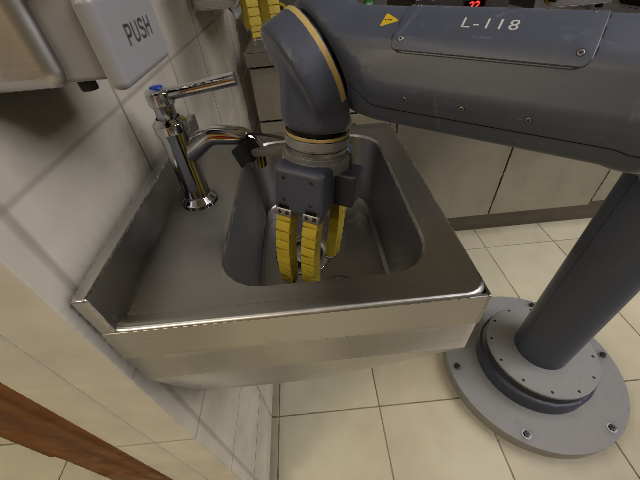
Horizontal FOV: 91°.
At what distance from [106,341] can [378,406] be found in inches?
37.48

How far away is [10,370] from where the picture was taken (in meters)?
0.296

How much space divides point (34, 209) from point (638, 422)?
149.4cm

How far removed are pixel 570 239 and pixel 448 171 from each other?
2.536 feet

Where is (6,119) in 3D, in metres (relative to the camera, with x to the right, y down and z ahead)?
(-0.218, -0.084, 0.218)

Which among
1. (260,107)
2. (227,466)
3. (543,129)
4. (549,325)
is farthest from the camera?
(260,107)

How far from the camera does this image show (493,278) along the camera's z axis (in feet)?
4.545

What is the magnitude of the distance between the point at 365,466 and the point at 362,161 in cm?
87.7

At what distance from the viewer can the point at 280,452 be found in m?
0.956

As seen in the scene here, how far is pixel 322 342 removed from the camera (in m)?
0.326

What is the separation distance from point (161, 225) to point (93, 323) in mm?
147

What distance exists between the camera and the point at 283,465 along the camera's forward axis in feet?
3.056

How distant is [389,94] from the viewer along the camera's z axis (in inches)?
8.43

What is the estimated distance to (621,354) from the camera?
1.104 metres

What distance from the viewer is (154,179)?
38.8 centimetres

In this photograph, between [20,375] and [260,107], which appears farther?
[260,107]

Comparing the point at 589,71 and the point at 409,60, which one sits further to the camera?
the point at 409,60

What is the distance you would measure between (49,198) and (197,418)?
37.9 centimetres

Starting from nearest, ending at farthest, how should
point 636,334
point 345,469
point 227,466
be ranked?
point 227,466 → point 345,469 → point 636,334

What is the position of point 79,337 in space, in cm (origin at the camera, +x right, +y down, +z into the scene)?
(-20.5, 8.3, 26.8)

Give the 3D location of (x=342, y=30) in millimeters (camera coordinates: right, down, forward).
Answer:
(16, -145, 217)

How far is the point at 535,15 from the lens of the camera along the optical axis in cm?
17.2
